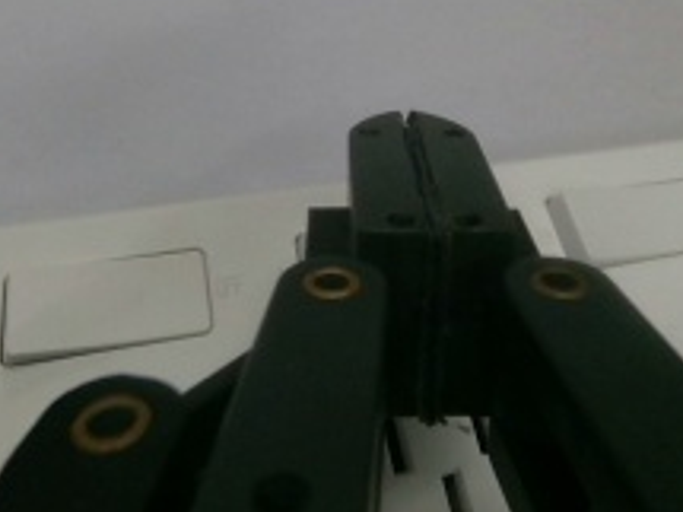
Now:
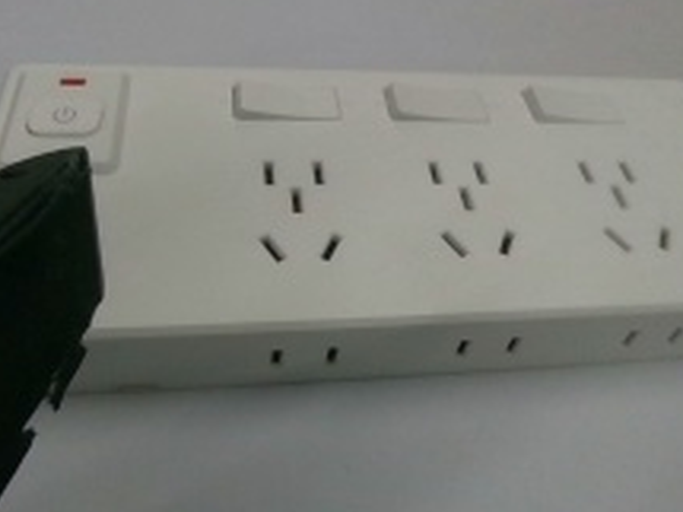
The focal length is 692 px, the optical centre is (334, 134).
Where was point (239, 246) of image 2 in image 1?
out of view
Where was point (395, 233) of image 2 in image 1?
out of view
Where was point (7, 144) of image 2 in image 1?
out of view
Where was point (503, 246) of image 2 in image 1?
out of view
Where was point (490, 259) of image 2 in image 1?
out of view
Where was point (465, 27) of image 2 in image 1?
[436, 14]
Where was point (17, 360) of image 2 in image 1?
on the gripper
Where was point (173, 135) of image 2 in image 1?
out of view
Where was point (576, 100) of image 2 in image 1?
[639, 204]
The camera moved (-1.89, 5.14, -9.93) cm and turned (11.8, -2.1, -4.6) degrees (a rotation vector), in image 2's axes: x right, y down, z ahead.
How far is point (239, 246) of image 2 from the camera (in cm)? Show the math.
Match in image 1: out of view, so can't triangulate
Depth by eye ≈ 15.9 cm
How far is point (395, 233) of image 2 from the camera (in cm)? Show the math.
Match in image 1: out of view, so can't triangulate
Depth by eye ≈ 16.7 cm
